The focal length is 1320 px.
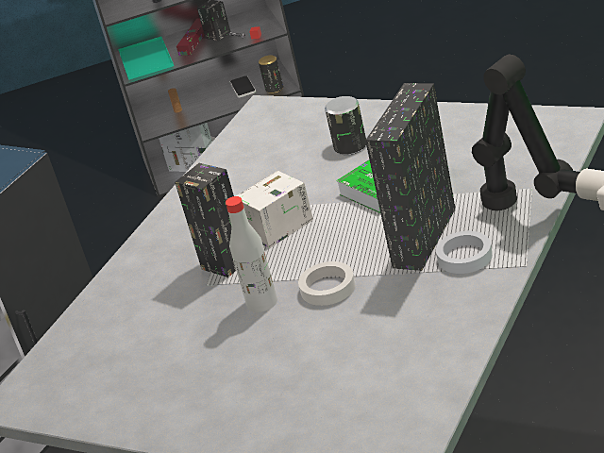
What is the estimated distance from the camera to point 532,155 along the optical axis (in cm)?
245.2

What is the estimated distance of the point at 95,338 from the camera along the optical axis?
8.210 feet

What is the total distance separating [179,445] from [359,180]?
0.755m

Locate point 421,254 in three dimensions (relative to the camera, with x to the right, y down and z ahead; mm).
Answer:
(222, 52, 2452)

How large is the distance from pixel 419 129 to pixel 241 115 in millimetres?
815

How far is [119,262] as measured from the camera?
2705 millimetres

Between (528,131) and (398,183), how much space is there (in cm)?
26.9

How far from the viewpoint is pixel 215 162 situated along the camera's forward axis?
296.7cm

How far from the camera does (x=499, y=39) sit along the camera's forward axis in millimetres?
5198

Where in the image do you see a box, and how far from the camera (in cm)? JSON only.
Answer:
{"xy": [276, 207], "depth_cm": 260.8}

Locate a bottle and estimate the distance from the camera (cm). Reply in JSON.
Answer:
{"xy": [250, 260], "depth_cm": 239.8}

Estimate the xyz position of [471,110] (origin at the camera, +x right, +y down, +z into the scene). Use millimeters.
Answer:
(375, -256, 2921)

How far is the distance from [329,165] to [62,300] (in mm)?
1134

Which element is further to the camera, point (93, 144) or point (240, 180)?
point (93, 144)

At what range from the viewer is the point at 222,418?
2234 millimetres

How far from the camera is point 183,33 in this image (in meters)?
4.736

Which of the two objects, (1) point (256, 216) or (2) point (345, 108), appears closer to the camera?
(1) point (256, 216)

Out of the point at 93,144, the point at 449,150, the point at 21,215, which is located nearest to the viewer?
the point at 449,150

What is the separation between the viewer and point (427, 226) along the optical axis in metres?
2.474
